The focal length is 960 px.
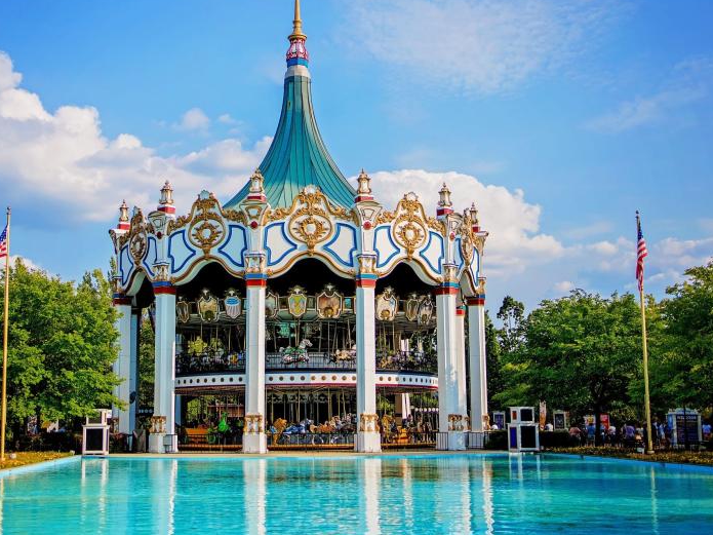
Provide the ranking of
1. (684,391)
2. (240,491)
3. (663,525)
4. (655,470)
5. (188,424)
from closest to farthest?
(663,525)
(240,491)
(655,470)
(684,391)
(188,424)

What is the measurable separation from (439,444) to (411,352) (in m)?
6.43

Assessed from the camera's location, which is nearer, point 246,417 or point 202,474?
point 202,474

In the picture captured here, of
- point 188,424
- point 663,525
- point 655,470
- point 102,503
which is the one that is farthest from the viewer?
point 188,424

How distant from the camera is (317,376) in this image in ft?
165

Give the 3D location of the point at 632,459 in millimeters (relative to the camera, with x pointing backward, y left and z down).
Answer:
(-35238, -9944, 6925)

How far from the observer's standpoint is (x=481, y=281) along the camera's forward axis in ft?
191

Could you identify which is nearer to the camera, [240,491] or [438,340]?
[240,491]

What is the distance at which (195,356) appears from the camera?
53.5 m

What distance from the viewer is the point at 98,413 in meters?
47.5

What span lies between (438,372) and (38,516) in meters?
37.2

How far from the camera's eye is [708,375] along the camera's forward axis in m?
37.7

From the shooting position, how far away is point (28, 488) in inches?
912

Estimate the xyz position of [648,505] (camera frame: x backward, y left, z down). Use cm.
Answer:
(-1864, -557, 454)

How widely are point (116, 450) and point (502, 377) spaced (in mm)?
35672

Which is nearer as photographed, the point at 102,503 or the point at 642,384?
the point at 102,503

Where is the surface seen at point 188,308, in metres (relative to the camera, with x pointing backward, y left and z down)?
(-54.61, 9.64, 2.35)

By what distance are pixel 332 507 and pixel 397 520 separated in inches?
99.5

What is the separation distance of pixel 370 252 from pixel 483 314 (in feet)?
38.9

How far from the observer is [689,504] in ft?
61.4

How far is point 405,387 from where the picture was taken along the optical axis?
52728 mm

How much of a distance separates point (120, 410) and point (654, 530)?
42.7m

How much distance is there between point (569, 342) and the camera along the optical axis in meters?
54.2
